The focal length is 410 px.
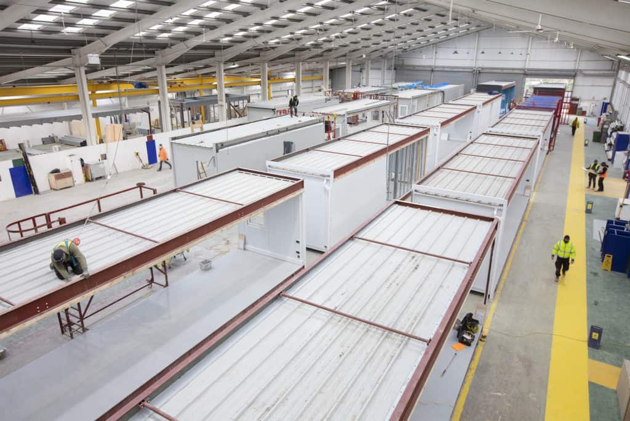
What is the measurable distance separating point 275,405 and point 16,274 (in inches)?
213

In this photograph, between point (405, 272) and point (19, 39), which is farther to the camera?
point (19, 39)

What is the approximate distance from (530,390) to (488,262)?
365 cm

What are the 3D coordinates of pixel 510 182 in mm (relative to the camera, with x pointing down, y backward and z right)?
(-819, -12172, 5778)

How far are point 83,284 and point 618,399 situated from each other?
31.0ft

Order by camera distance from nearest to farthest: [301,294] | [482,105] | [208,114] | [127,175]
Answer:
1. [301,294]
2. [127,175]
3. [482,105]
4. [208,114]

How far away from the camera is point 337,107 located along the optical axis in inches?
1055

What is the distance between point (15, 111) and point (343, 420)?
33.5 metres

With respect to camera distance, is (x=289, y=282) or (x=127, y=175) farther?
(x=127, y=175)

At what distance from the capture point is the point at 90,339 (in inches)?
353

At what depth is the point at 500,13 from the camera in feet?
51.1

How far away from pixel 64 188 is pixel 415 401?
773 inches

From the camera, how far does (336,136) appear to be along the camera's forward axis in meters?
24.6

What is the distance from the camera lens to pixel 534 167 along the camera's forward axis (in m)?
18.7

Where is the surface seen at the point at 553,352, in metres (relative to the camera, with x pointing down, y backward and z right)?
(3.00, -8.73, 5.06)

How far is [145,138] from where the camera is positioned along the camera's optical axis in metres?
22.6

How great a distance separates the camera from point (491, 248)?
945 centimetres

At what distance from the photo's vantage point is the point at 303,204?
11281 millimetres

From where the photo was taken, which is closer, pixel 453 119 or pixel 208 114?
pixel 453 119

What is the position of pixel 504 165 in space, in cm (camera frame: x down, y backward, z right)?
(-152, -1395, 641)

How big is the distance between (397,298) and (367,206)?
27.0 ft

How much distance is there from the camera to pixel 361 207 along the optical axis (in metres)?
14.1

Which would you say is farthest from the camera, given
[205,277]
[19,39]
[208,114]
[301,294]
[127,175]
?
[208,114]
